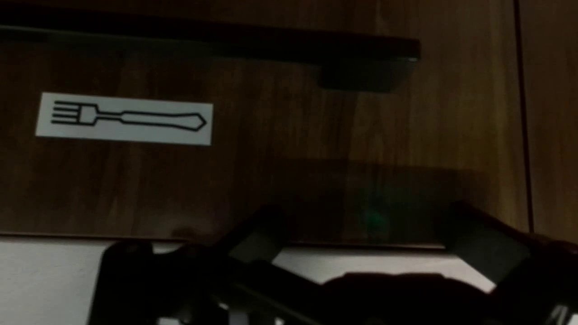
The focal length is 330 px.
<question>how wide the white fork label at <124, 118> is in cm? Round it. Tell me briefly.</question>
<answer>The true width of the white fork label at <124, 118> is 2 centimetres.</answer>
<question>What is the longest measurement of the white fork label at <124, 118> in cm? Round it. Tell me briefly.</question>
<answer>The length of the white fork label at <124, 118> is about 7 centimetres.</answer>
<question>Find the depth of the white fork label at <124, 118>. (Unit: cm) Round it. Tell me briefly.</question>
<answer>The white fork label at <124, 118> has a depth from the camera of 14 centimetres.</answer>
